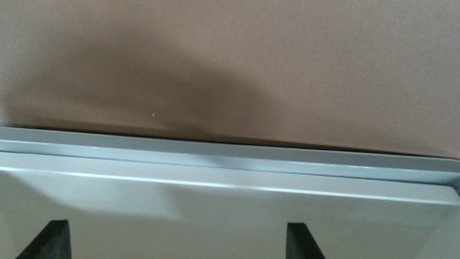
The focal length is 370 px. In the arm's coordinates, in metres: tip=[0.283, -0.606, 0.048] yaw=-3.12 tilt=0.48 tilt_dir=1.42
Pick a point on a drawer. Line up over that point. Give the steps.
Drawer: at (208, 195)
Spot straight below the gripper: (185, 197)
Offset right in the picture ≈ 0.012 m
Offset up in the picture ≈ 0.002 m
Picture right, in the arm's axes = (cos(yaw), sin(yaw)) = (cos(-3.12), sin(-3.12)) = (-1.000, -0.022)
Picture up, in the arm's axes = (-sin(yaw), cos(yaw)) = (0.022, -1.000)
Move = offset right · picture right + offset up · picture up = 0.012 · (-1.000, -0.022) + 0.002 · (0.022, -1.000) = (-0.012, -0.002) m
New position = tip + move = (0.283, -0.606) + (-0.012, -0.002) = (0.271, -0.608) m
Distance to move = √((-0.012)² + (-0.002)²) = 0.012 m
Already lined up (within 0.02 m)? 0.012 < 0.02, so yes
